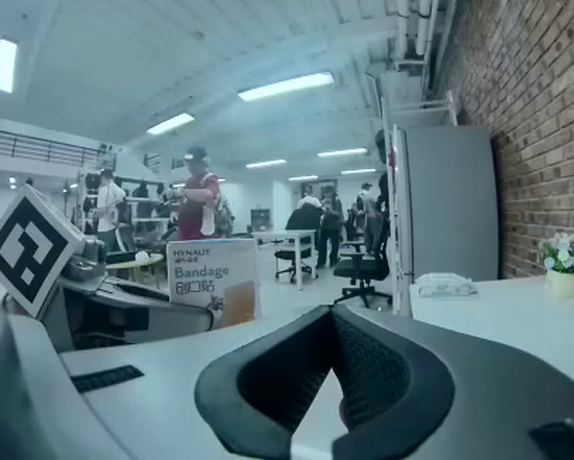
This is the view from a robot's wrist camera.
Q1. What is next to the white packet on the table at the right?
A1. A pot of flowers

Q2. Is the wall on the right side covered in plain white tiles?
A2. No, the wall on the right is made of brick.

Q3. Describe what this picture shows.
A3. A gripper's dark fingers reach over a white table with a bandage box, in a large bright workspace with people, office chairs, tables and a brick wall.

Q4. i need the depth for the spot at (x=272, y=71)
Give it in inches.
A4. The camera is 86.5 in from the spot at (x=272, y=71).

